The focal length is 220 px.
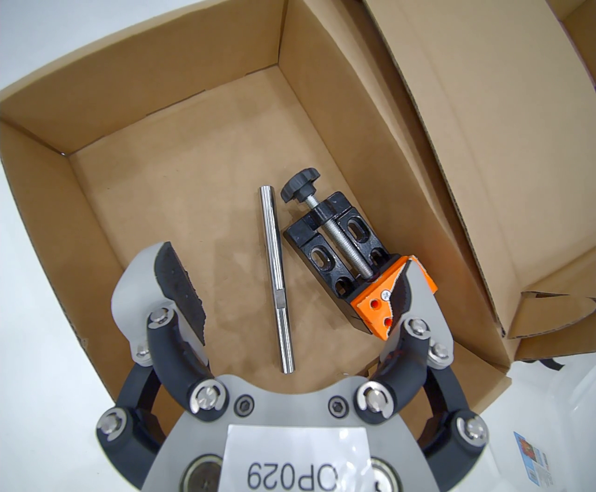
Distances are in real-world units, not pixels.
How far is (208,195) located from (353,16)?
16.8 cm

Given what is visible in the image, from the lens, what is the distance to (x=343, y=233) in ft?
0.556

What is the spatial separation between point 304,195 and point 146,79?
14.4 centimetres

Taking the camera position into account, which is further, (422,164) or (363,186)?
(363,186)

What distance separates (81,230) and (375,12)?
24.6 cm

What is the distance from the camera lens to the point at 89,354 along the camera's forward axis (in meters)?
0.109

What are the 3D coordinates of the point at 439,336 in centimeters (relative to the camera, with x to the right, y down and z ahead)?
(5.7, 3.2, 8.1)

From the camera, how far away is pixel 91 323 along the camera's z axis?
0.120 meters

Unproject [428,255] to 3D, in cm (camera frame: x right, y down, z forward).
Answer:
(10.6, 0.4, 16.4)

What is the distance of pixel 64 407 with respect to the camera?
15.5cm

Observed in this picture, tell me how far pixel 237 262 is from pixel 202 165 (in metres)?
0.087

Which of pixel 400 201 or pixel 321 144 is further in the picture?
pixel 321 144

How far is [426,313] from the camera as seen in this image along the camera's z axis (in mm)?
87

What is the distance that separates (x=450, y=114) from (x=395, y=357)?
0.181 m

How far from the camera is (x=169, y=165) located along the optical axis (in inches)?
7.20

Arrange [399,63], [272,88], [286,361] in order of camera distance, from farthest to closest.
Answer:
[272,88]
[286,361]
[399,63]

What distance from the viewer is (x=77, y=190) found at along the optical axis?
6.39 inches

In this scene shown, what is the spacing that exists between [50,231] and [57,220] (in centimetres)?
1.2

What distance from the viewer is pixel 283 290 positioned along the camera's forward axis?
17.7 centimetres

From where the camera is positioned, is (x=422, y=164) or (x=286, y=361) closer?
(x=422, y=164)

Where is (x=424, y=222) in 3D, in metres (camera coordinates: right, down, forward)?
(0.097, -0.019, 0.153)

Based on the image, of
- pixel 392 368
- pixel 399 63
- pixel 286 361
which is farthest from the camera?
pixel 286 361

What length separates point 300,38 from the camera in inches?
6.52
